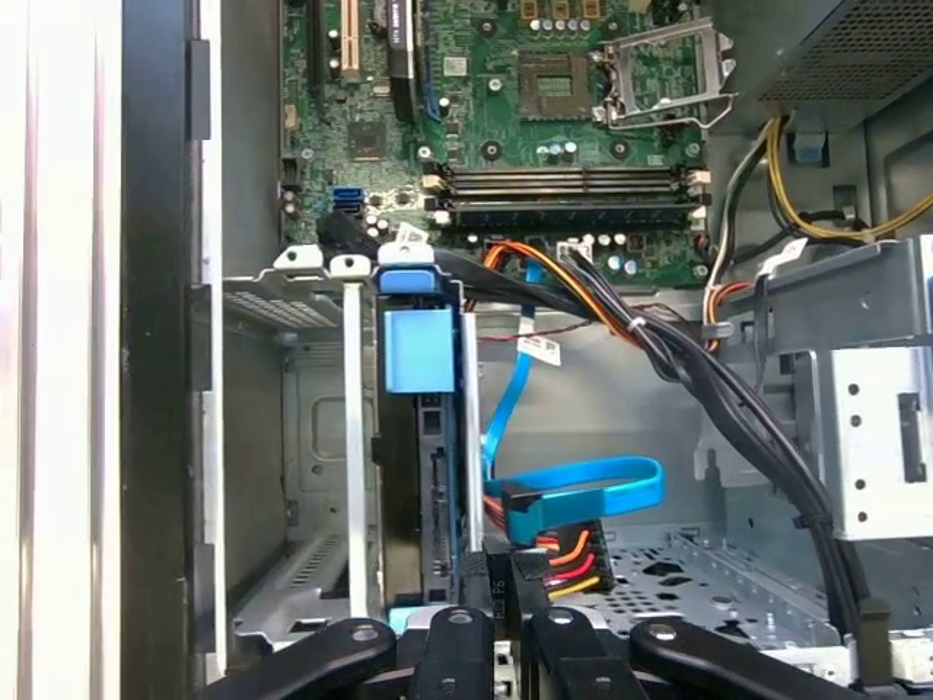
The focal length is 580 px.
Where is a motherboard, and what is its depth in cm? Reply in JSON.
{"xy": [445, 117], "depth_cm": 33.3}
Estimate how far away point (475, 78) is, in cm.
33.5
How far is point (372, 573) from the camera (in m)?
0.19
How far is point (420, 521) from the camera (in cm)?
18.5
